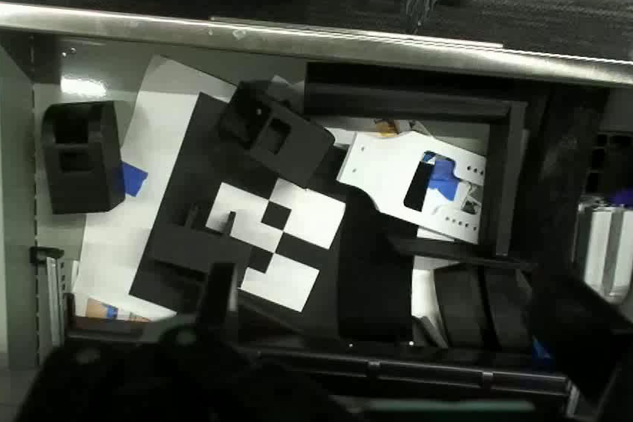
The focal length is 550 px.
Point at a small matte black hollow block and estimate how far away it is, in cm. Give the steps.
Pixel: (79, 133)
Edge pixels: (77, 103), (87, 212)
Span in pixels = √((87 - 77)² + (212 - 103)²) = 109 px
Physical span ≈ 8.4 cm
Distance = focal length × physical span / span in pixels = 550 × 8.4 / 109 = 42.4 cm
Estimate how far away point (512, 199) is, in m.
0.408
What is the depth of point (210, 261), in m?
0.428
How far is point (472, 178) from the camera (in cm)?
45.0
